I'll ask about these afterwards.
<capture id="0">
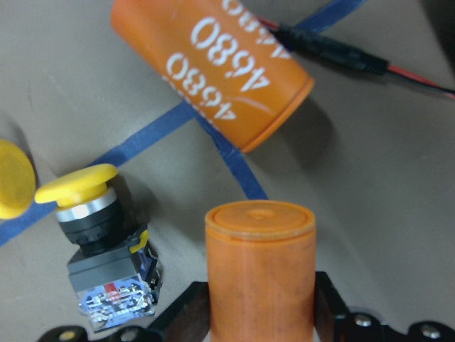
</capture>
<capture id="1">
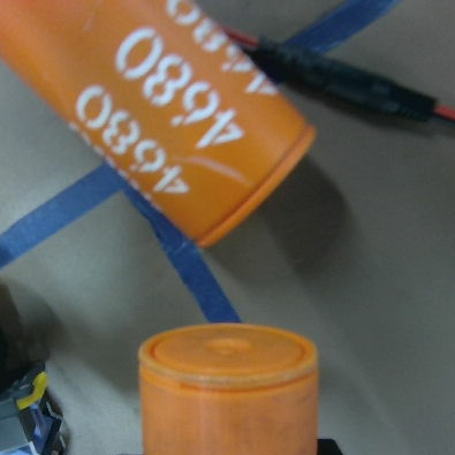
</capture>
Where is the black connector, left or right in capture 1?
right

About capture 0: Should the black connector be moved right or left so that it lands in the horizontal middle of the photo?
left

